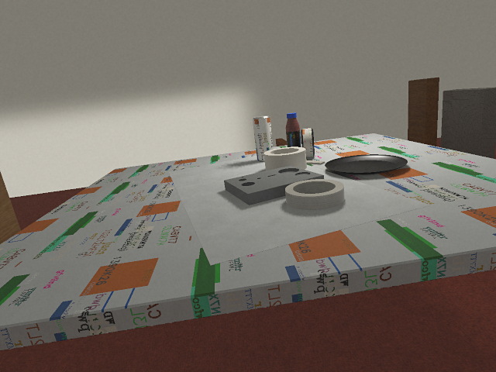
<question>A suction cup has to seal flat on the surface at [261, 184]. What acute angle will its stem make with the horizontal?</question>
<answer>Approx. 90 deg.</answer>
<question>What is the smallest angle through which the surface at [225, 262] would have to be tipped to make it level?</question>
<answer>Approx. 1 deg.</answer>
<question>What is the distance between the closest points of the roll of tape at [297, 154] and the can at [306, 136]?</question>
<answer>Approx. 4.4 centimetres.</answer>
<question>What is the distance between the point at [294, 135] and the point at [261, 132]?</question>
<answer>Approx. 10.6 centimetres.</answer>
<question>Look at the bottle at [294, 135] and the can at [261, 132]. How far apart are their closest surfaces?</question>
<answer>Approx. 4.8 centimetres.</answer>
